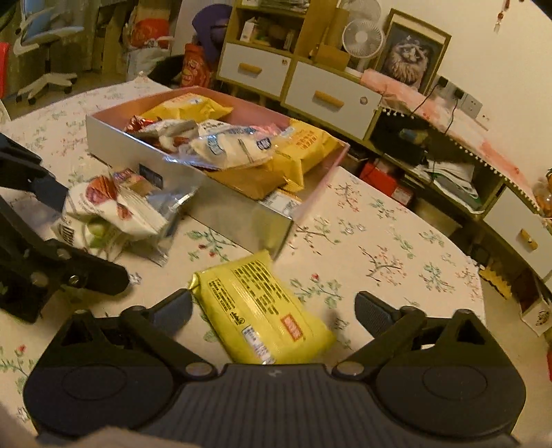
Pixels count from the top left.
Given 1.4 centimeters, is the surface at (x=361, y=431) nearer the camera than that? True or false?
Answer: False
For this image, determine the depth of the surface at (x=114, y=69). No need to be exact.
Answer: In camera coordinates, the surface at (x=114, y=69) has a depth of 158 centimeters.
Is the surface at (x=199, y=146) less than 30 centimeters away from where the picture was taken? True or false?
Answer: True
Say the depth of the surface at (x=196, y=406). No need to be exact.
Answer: In camera coordinates, the surface at (x=196, y=406) has a depth of 4 centimeters.
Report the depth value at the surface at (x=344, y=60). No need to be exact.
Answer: The depth at the surface at (x=344, y=60) is 80 centimeters.
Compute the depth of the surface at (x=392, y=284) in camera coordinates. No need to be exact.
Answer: In this image, the depth of the surface at (x=392, y=284) is roughly 21 centimeters.
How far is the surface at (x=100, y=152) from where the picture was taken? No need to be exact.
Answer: From the viewpoint of this photo, the surface at (x=100, y=152) is 22 centimeters away.
